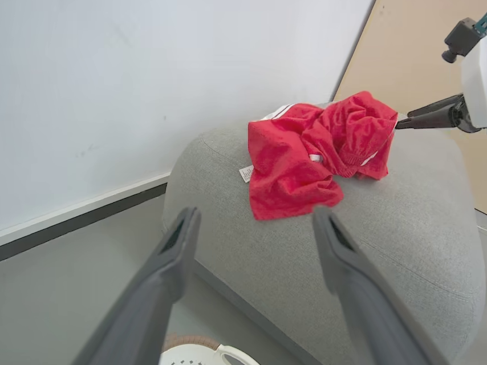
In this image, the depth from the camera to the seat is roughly 0.40m.
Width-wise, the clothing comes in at 0.21m.
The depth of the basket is 0.39m.
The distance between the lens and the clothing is 0.41m.
